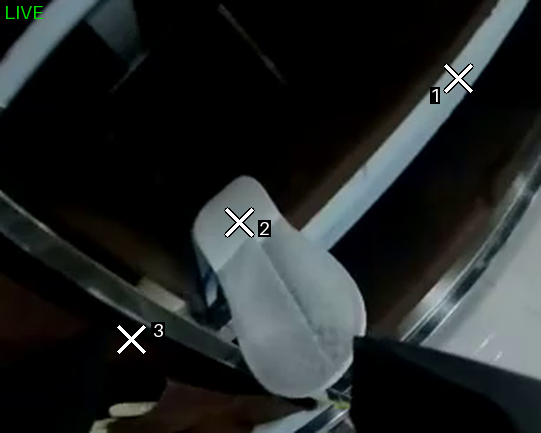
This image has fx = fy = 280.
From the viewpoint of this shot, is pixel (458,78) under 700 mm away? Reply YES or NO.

YES

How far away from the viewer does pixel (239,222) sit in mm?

314

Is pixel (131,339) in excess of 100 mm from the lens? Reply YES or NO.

YES

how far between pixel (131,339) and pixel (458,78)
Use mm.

475

